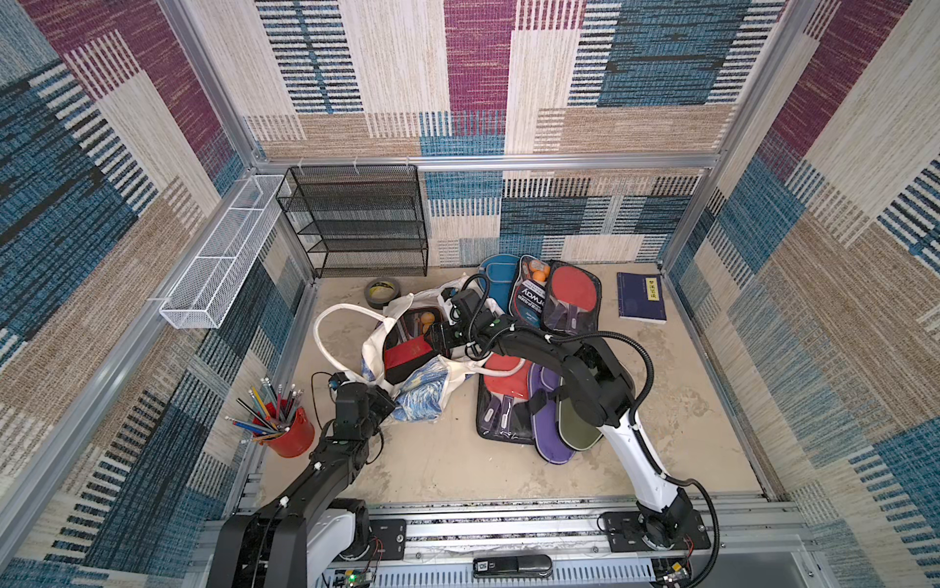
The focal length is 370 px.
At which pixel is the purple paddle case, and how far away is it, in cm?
(546, 436), 84.5 cm
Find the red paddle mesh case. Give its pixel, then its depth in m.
(572, 310), 1.064 m
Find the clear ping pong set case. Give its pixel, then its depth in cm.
(528, 294), 108.3 cm
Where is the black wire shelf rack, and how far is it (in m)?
(371, 217), 1.118 m
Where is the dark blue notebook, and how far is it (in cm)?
(641, 296), 114.1 cm
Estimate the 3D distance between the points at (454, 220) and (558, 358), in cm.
64.3
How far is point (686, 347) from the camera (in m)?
1.045
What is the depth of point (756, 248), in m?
0.867
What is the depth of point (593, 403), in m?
0.591
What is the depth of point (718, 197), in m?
1.002
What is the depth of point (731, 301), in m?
0.962
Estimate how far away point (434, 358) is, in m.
0.877
